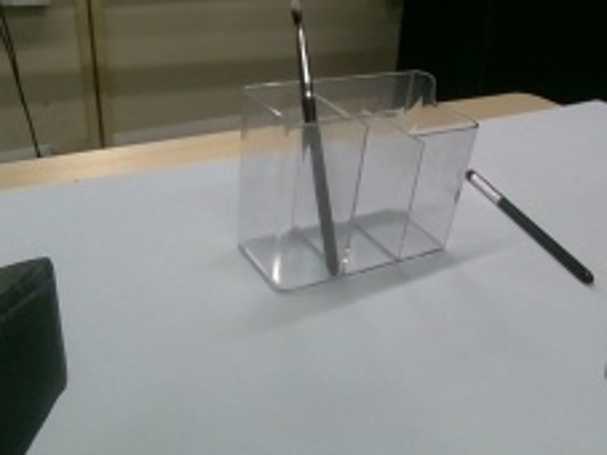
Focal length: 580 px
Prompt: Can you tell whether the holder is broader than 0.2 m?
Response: nope

